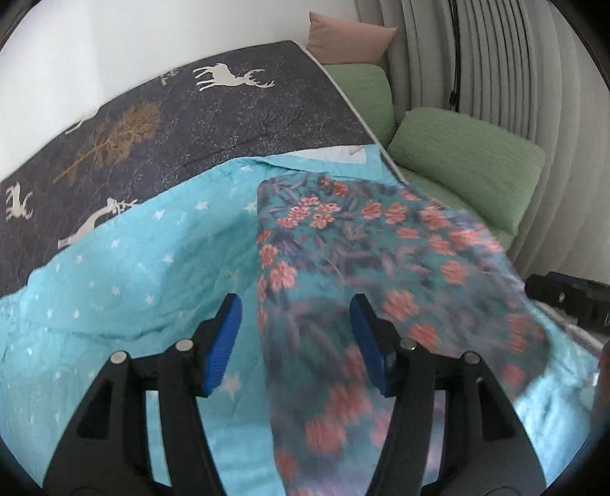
Figure out whether point (361,114) or the bed seen at (126,275) is nearer the camera. The closer one is the bed seen at (126,275).
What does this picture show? A gripper's dark jaws reach over a bed-like surface covered in patterned fabrics, with cushions and a grey curtain behind it.
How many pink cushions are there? One
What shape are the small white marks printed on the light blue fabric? They are star-shaped.
